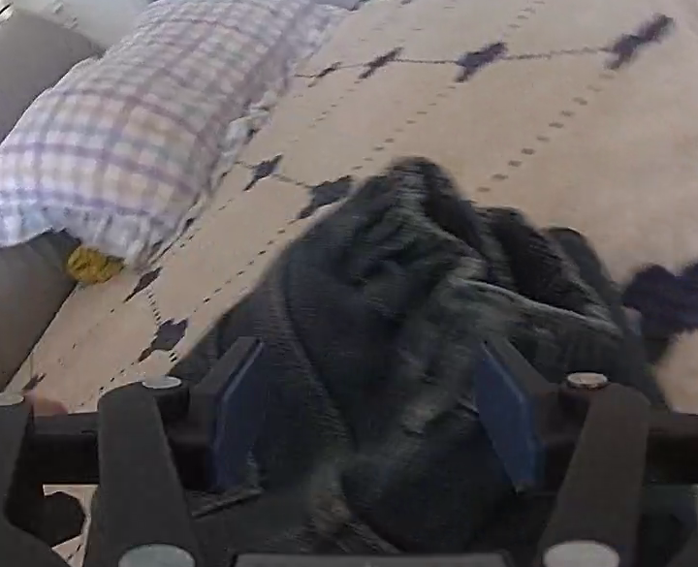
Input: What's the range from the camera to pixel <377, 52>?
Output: approximately 0.937 m
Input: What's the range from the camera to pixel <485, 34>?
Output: approximately 0.718 m
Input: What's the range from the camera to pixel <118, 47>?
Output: approximately 1.155 m
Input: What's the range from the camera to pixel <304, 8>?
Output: approximately 1.290 m
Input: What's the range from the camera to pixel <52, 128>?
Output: approximately 0.951 m
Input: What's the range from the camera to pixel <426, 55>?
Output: approximately 0.785 m
